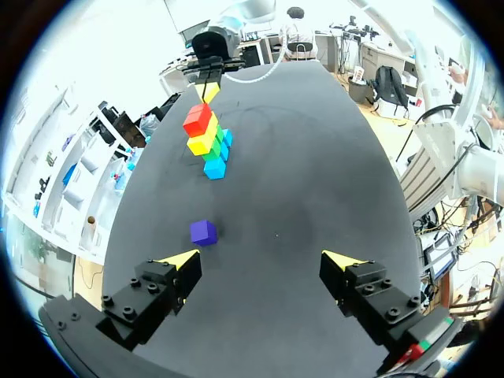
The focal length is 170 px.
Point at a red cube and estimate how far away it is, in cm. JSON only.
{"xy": [197, 121], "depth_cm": 22.9}
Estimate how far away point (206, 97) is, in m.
0.25
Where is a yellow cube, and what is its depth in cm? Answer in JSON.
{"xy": [200, 145], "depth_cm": 25.2}
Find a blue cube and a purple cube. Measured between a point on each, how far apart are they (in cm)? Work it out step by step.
Blue cube: pixel (214, 168), depth ≈ 29.2 cm
Purple cube: pixel (203, 231), depth ≈ 23.0 cm
Offset in the image plane ≈ 10.1 cm
Depth offset = 29.2 - 23.0 = 6.2 cm
Total distance = √(offset in the image plane² + depth offset²) = √(10.1² + 6.2²) = 11.9 cm
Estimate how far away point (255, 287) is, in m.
0.20
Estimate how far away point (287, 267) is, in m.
0.21
